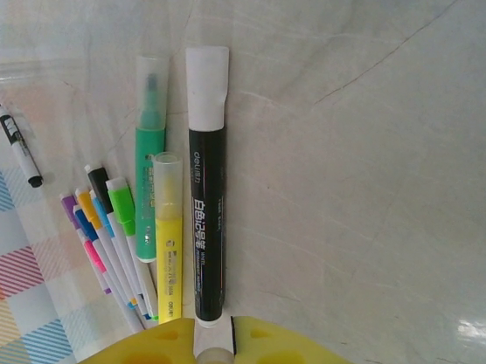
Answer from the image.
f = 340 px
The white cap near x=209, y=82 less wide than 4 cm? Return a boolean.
True
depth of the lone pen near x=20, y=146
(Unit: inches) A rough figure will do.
About 17 in
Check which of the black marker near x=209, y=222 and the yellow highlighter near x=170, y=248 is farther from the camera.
The yellow highlighter
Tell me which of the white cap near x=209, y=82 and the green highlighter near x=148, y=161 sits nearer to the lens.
The white cap
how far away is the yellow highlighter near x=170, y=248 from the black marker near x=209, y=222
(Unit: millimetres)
About 51 mm
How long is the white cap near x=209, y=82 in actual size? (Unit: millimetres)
About 32 mm
